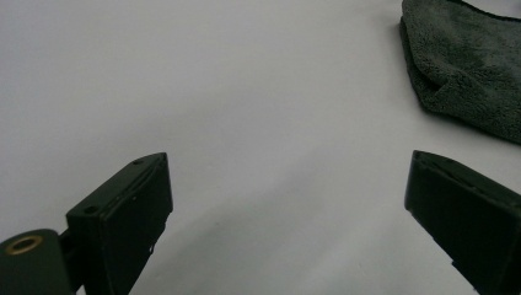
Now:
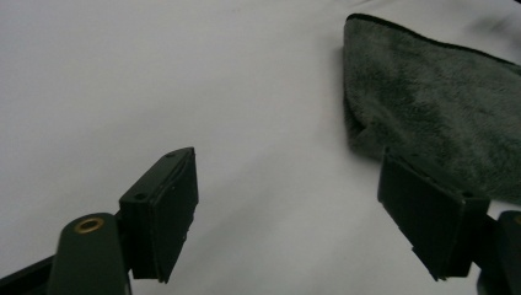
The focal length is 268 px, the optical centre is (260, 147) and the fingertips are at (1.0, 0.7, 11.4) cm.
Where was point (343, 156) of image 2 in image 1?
[416, 118]
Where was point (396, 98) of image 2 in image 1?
[464, 63]
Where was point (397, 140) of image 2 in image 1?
[480, 93]
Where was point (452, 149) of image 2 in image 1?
out of view
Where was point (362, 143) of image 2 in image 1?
[442, 99]
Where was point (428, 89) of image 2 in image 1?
[495, 54]
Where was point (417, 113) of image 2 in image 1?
[489, 75]
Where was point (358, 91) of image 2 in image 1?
[427, 55]
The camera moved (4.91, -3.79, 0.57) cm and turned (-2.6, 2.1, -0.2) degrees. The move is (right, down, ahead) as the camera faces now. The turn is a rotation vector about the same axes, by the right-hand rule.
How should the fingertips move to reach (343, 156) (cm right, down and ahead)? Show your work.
In image 1: (416, 118)
Lens distortion: small
Without the rotation = (416, 118) rotated by (2.6, -2.1, 0.2) degrees = (404, 107)
Parallax in x = 404 - 343 = 61 px
Pixels from centre = 404 - 260 = 144 px
Depth = (focal length × move right - pixels from centre × move ahead) / parallax = (268 × 4.91 - 144 × 0.57) / 61 = (1315.88 - 82.08) / 61 = 1233.8 / 61 = 20.2 cm
Right of the camera = (x - centre x) × depth / focal length = (343 - 260) × 20.2 / 268 = 6.3 cm
Down from the camera = (y - centre y) × depth / focal length = (156 - 147) × 20.2 / 268 = 0.7 cm
From the fingertips = (right, down, depth) - fingertips = (6.3, 0.7, 20.2) - (1.0, 0.7, 11.4) = (5.3, 0.0, 8.8) cm
Between the fingers? no
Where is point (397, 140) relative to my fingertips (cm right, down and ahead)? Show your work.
In image 1: (480, 93)
Lens distortion: small
Without the rotation = (480, 93) rotated by (2.6, -2.1, 0.2) degrees = (466, 83)
Parallax in x = 466 - 397 = 69 px
Pixels from centre = 466 - 260 = 206 px
Depth = (focal length × move right - pixels from centre × move ahead) / parallax = (268 × 4.91 - 206 × 0.57) / 69 = (1315.88 - 117.42) / 69 = 1198.46 / 69 = 17.4 cm
Right of the camera = (x - centre x) × depth / focal length = (397 - 260) × 17.4 / 268 = 8.9 cm
Down from the camera = (y - centre y) × depth / focal length = (140 - 147) × 17.4 / 268 = -0.5 cm
From the fingertips = (right, down, depth) - fingertips = (8.9, -0.5, 17.4) - (1.0, 0.7, 11.4) = (7.9, -1.2, 6.0) cm
Between the fingers? no
